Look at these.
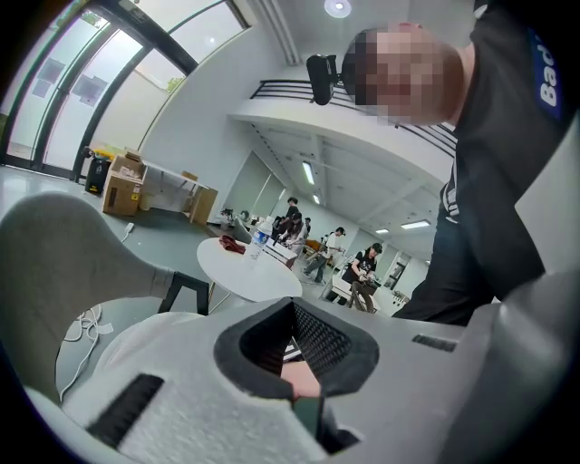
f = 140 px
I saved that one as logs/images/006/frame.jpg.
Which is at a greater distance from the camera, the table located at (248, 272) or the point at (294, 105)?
The point at (294, 105)
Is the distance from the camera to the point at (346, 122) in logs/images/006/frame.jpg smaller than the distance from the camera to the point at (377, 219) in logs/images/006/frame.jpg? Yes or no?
Yes
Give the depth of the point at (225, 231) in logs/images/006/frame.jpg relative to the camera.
Approximately 11.8 ft
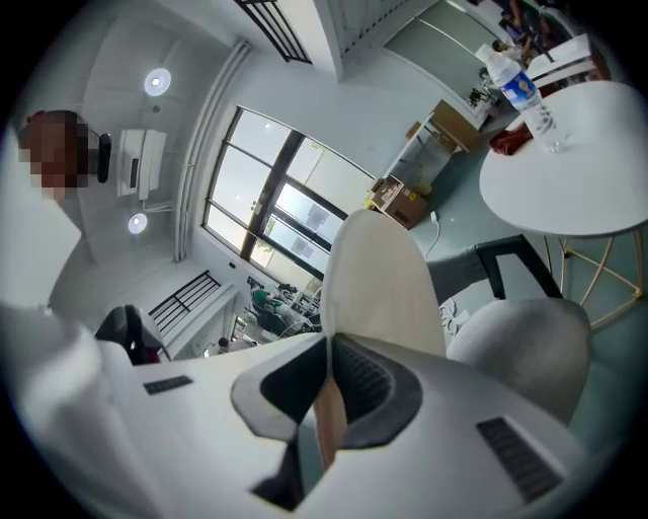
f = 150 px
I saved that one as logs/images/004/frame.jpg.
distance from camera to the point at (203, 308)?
Approximately 10.3 ft
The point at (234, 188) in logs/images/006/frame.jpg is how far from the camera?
Approximately 11.9 ft
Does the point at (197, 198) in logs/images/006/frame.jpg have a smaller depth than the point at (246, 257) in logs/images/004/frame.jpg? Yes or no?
Yes
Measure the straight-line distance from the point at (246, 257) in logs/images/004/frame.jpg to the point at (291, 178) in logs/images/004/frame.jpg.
Approximately 7.6 ft
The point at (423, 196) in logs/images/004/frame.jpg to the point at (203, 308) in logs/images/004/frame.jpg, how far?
Approximately 17.3 ft
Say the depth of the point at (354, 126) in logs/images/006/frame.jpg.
Approximately 4.8 ft
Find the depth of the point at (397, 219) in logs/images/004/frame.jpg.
Approximately 6.5 ft
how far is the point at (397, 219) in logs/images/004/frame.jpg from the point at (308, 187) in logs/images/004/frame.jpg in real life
Approximately 6.3 ft
